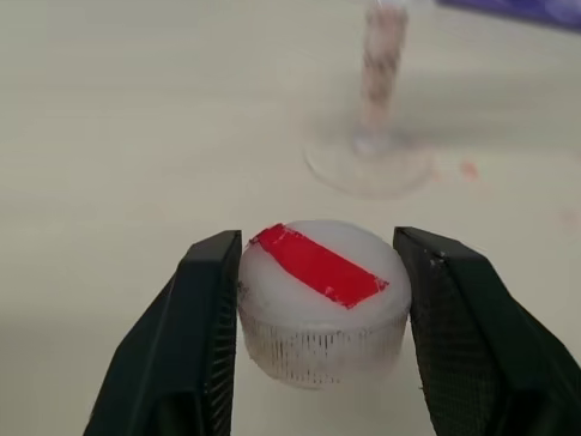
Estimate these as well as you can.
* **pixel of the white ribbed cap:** (322, 300)
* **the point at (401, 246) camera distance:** 96 mm
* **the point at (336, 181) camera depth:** 245 mm
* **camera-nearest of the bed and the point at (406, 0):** No bed visible
